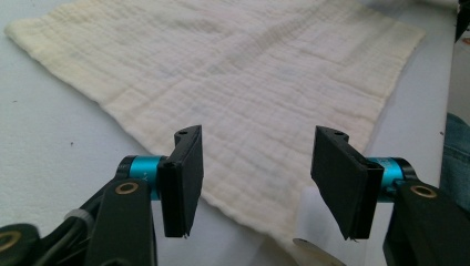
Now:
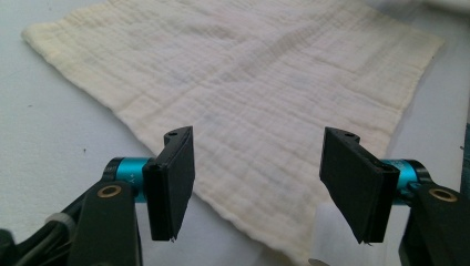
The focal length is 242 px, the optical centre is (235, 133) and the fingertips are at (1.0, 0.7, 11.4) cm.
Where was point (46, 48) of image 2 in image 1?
[31, 44]
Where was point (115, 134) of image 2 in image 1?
[103, 127]
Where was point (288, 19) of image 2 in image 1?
[274, 13]
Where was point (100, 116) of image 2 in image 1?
[86, 110]
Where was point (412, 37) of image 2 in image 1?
[396, 29]
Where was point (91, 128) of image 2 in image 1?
[78, 121]
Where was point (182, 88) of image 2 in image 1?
[169, 81]
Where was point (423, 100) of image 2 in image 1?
[406, 89]
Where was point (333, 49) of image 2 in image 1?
[318, 41]
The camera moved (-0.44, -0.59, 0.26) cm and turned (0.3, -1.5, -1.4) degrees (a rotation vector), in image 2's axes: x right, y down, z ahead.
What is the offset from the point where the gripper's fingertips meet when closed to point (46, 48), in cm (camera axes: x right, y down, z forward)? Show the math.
Match in image 1: (31, 44)
Lens distortion: small
With the camera's turn undone = (31, 44) rotated by (-0.3, 1.5, 1.4) degrees = (44, 43)
Shift in y = 43 − 48 = -5 px, too small to triangulate
Estimated depth ≈ 20.1 cm
Right of the camera ≈ -15.9 cm
Down from the camera ≈ -7.1 cm
From the fingertips = (right, down, depth) − fingertips = (-15.9, -7.1, 20.1) − (1.0, 0.7, 11.4) = (-16.9, -7.8, 8.7) cm
Would the fingertips close on that exact spot? no
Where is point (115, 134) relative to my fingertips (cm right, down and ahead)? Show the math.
Match in image 1: (103, 127)
Lens distortion: small
With the camera's turn undone = (103, 127) rotated by (-0.3, 1.5, 1.4) degrees = (111, 125)
Shift in y = 125 − 134 = -9 px, too small to triangulate
Estimated depth ≈ 15.5 cm
Right of the camera = (x − centre x) × depth ÷ focal length = (115 − 235) × 15.5 ÷ 242 = -7.7 cm
Down from the camera = (y − centre y) × depth ÷ focal length = (134 − 133) × 15.5 ÷ 242 = 0.1 cm
From the fingertips = (right, down, depth) − fingertips = (-7.7, 0.1, 15.5) − (1.0, 0.7, 11.4) = (-8.7, -0.6, 4.1) cm
Would the fingertips close on that exact spot? no
